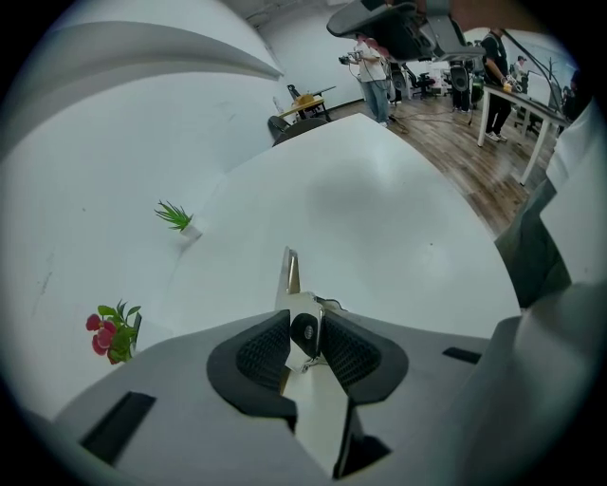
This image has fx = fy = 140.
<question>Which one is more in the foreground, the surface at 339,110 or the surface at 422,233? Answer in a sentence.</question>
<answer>The surface at 422,233 is closest.</answer>
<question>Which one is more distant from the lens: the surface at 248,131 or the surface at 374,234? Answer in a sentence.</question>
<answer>It would be the surface at 248,131.</answer>
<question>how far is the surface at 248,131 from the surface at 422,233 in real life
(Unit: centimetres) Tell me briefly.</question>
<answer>About 118.2 cm.</answer>
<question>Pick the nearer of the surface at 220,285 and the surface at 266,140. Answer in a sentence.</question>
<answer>The surface at 220,285 is closest.</answer>
